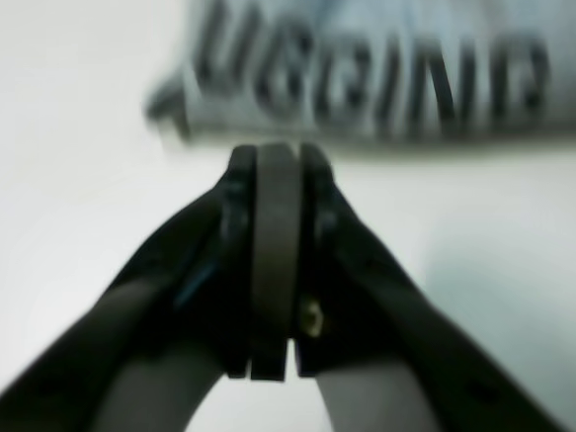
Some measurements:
Q1. What is the distance between the camera and point [199, 165]?
A1. roughly 234mm

Q2. i need the depth for point [43, 39]
A2. roughly 268mm

Q3. Looking at this photo, what's the depth of point [107, 28]?
A3. roughly 266mm

Q4. Which is closer: point [291, 328], point [418, 252]?
A4. point [291, 328]

Q5. distance from camera to point [508, 330]?
A5. roughly 197mm

Q6. At what distance from the camera does point [81, 264] appear?
A6. roughly 226mm

